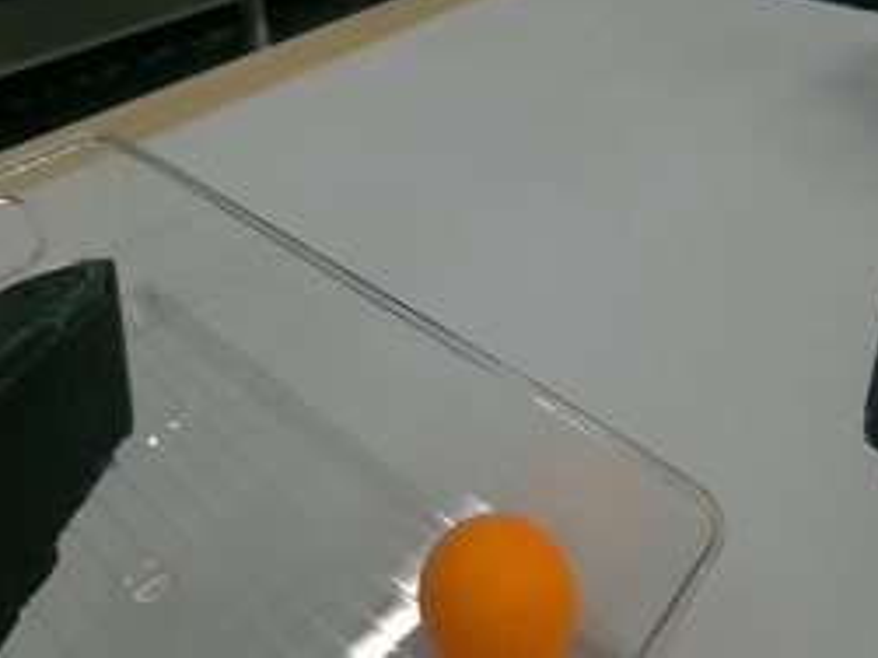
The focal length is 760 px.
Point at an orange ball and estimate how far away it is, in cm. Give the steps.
Pixel: (498, 603)
Opposite edges: (421, 584), (571, 584)
Span in pixels = 571 - 421 = 150 px
Actual span ~ 3.8 cm
Depth = focal length * actual span / span in pixels = 760 * 3.8 / 150 = 19.3 cm
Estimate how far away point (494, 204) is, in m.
0.399
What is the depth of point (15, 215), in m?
0.286
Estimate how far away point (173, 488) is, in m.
0.255
